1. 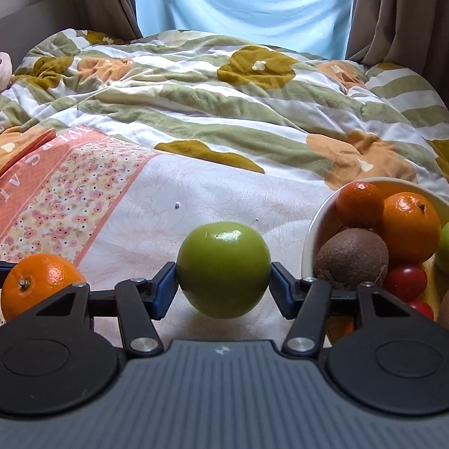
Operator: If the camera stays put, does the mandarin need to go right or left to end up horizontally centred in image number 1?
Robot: left
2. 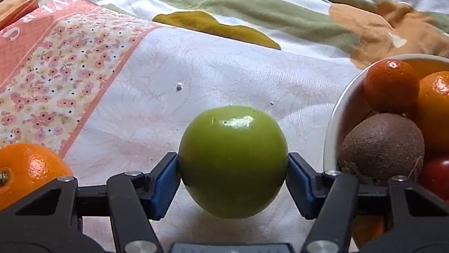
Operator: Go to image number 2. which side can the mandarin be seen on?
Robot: right
